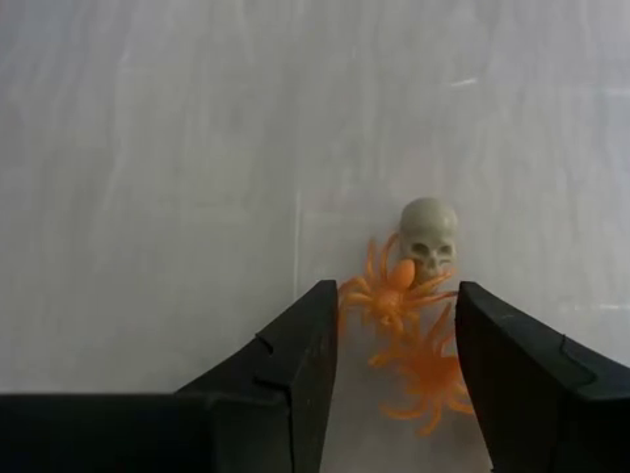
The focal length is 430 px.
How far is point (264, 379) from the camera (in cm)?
6.1
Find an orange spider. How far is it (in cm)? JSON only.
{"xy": [391, 292], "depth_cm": 11.2}
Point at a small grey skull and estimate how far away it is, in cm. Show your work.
Location: (428, 234)
Edges: (427, 197), (427, 277)
Span in pixels = 277 − 197 = 80 px
True span ≈ 2.3 cm
Depth = focal length × true span / span in pixels = 430 × 2.3 / 80 = 12.4 cm
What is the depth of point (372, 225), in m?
0.121
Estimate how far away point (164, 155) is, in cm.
12.2
